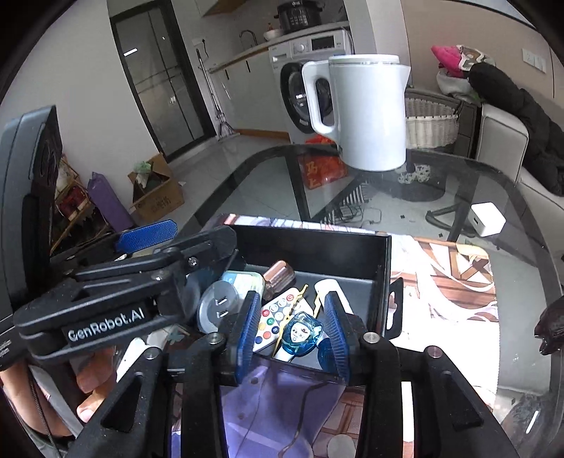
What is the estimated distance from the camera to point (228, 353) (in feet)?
0.237

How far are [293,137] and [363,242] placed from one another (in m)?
1.459

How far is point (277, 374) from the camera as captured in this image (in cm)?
17.7

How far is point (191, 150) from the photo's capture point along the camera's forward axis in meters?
2.081

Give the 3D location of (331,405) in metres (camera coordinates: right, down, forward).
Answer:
(0.034, 0.140, 0.147)

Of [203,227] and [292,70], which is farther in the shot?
[292,70]

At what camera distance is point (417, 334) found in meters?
0.171

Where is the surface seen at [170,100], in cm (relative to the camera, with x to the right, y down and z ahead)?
(-128.8, -151.6, 163.9)

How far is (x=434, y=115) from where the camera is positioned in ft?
2.464

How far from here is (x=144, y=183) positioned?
3.783 ft

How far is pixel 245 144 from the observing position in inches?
75.27

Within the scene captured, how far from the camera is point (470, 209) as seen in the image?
0.240 meters

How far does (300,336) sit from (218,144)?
245.2 cm

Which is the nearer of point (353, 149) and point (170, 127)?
point (353, 149)

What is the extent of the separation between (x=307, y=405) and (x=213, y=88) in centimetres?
265.7

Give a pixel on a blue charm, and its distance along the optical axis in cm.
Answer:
(300, 335), 17.0 cm

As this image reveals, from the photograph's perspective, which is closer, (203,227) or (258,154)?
(203,227)

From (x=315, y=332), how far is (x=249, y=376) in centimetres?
8.3
